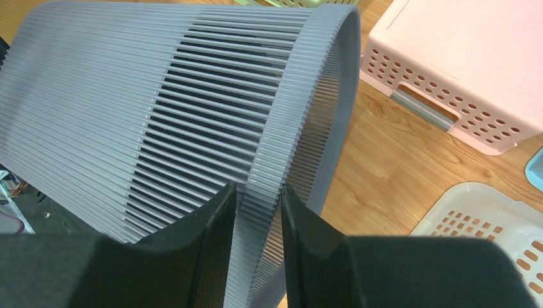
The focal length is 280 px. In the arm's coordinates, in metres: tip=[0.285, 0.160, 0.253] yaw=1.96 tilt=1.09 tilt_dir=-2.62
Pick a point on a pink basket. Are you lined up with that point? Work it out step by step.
Pink basket: pixel (457, 49)
Where the gripper would land if lowered vertically: (258, 188)
Gap right in the image ≈ 0.167 m
Gap up in the image ≈ 0.150 m
Image right, in the arm's axes = (cos(yaw), sin(yaw)) = (cos(1.96), sin(1.96)) = (-0.379, 0.925)
Image up, in the arm's axes = (-sin(yaw), cos(yaw)) = (-0.925, -0.379)
Move = gap right × image right + gap up × image up = 0.167 × (-0.379, 0.925) + 0.150 × (-0.925, -0.379) = (-0.202, 0.098) m
New position = tip + move = (0.285, 0.160) + (-0.202, 0.098) = (0.083, 0.258) m
Length of the move = √((-0.202)² + 0.098²) = 0.225 m
Lined up (within 0.02 m)? 0.225 ≥ 0.02, so no
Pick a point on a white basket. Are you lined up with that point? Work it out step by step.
White basket: pixel (474, 212)
Where the gripper would land if lowered vertically: (258, 188)
Gap right in the image ≈ 0.180 m
Gap up in the image ≈ -0.012 m
Image right, in the arm's axes = (cos(yaw), sin(yaw)) = (cos(1.96), sin(1.96)) = (-0.379, 0.925)
Image up, in the arm's axes = (-sin(yaw), cos(yaw)) = (-0.925, -0.379)
Move = gap right × image right + gap up × image up = 0.180 × (-0.379, 0.925) + (-0.012) × (-0.925, -0.379) = (-0.057, 0.171) m
New position = tip + move = (0.285, 0.160) + (-0.057, 0.171) = (0.228, 0.331) m
Length of the move = √((-0.057)² + 0.171²) = 0.180 m
Lined up (within 0.02 m)? 0.180 ≥ 0.02, so no
